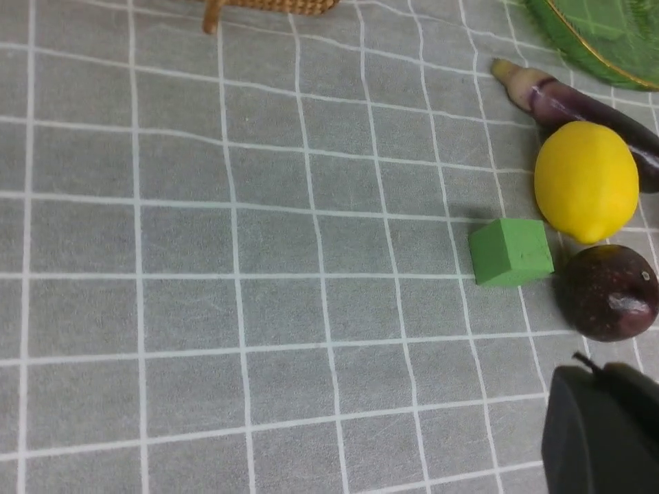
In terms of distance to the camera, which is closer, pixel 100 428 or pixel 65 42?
pixel 100 428

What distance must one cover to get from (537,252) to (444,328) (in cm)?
7.6

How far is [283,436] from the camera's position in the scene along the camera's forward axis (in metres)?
0.31

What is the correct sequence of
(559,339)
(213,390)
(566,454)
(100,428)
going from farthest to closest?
1. (559,339)
2. (213,390)
3. (100,428)
4. (566,454)

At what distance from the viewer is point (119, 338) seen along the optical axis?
0.29 metres

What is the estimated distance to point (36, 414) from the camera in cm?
27.0

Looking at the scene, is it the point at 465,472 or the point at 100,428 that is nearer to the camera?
the point at 100,428

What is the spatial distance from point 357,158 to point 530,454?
211mm

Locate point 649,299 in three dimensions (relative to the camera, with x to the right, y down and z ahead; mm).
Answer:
(202, 33, 387)

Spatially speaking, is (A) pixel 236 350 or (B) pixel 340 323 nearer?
(A) pixel 236 350

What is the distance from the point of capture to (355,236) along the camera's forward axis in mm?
370

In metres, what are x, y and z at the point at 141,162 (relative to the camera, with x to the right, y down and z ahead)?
(-0.098, -0.044, 0.329)

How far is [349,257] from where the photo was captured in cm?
36.4

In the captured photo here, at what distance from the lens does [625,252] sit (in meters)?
0.40

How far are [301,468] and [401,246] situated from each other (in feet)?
0.48

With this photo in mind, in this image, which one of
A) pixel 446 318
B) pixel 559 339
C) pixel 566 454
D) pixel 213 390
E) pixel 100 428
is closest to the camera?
pixel 566 454

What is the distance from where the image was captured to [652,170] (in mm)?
458

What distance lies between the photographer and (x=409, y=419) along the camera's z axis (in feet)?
1.13

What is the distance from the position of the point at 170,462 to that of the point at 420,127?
0.26m

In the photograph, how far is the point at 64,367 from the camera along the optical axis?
28.1 centimetres

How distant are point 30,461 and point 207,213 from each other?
142mm

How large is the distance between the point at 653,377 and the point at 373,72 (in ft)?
0.97

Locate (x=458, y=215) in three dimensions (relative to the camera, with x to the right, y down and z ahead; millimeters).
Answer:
(86, -21, 411)
